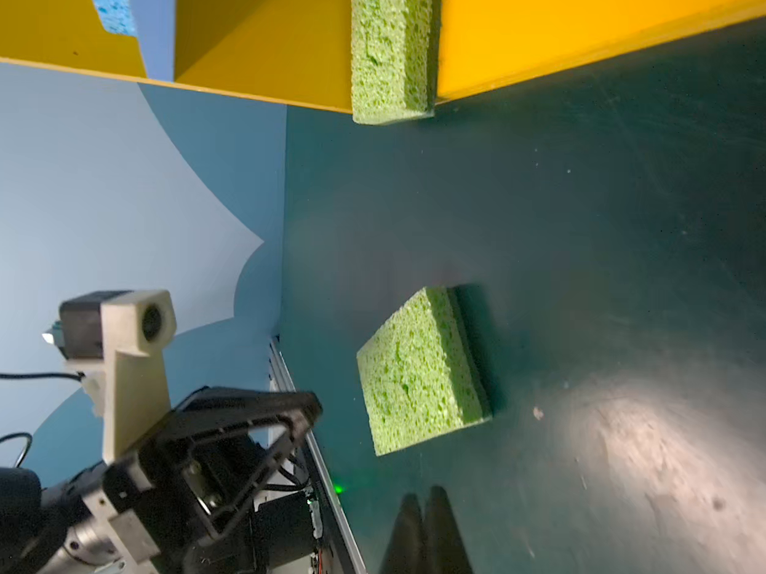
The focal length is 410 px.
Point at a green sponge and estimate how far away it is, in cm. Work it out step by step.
Pixel: (422, 388)
Opposite edges: (395, 313), (434, 436)
Size in the image = sqrt((434 - 395)^2 + (436 - 313)^2) = 129 px
True size ≈ 7.0 cm
Distance = focal length * true size / size in the image = 410 * 7.0 / 129 = 22.2 cm
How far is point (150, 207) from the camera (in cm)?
57.1
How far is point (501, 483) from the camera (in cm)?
20.9
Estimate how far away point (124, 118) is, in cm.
52.0
